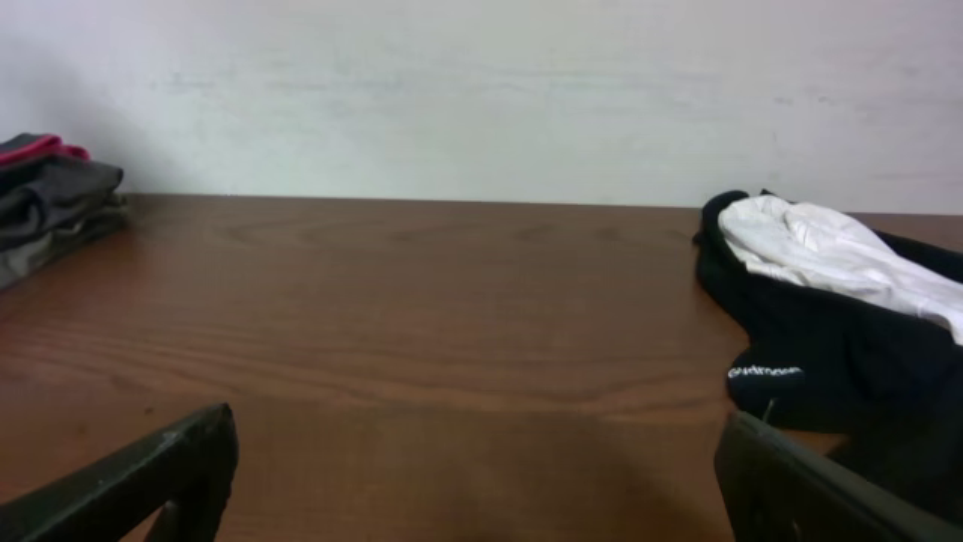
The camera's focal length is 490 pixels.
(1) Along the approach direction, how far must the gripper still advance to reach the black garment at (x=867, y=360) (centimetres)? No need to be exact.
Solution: Roughly 19 cm.
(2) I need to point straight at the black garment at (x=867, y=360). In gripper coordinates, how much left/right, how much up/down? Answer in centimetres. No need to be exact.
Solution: It's 25 cm to the right and 12 cm down.
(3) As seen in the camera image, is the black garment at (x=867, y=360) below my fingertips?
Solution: No.
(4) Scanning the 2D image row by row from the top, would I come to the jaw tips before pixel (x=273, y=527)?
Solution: Yes.
